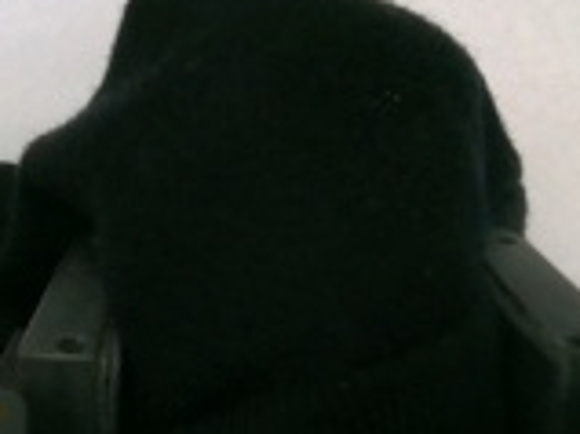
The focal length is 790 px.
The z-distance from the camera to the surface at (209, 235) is 0.087 metres.
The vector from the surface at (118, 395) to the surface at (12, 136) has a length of 0.140 metres.
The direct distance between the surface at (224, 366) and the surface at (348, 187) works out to 0.024 metres.
